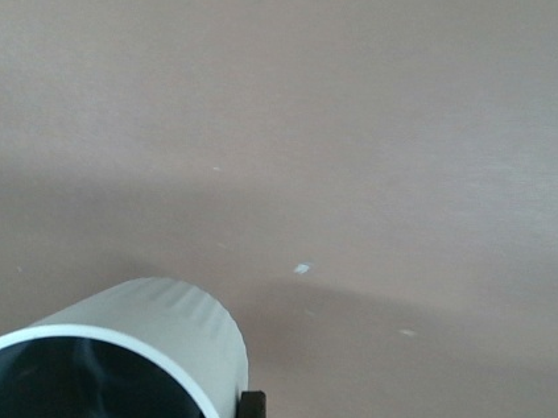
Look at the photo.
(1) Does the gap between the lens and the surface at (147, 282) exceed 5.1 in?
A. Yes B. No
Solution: A
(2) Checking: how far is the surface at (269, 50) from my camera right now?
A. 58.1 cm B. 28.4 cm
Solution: B
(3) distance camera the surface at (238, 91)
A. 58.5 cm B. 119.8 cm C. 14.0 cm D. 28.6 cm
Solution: D
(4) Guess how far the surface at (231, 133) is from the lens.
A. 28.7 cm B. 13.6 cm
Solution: A
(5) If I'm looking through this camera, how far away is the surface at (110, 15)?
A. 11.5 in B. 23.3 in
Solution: A
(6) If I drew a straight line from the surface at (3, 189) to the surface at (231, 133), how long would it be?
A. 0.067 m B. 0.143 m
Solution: B
